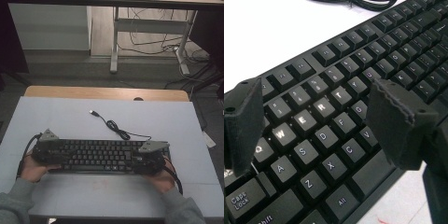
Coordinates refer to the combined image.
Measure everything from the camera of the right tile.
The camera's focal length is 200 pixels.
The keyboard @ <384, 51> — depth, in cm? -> ~20.7 cm
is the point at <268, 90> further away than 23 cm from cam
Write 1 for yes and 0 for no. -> 0
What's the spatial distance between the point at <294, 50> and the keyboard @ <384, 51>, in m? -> ~0.091 m
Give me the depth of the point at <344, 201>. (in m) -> ~0.133 m
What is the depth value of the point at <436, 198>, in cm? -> ~7.2 cm
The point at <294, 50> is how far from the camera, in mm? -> ~209 mm
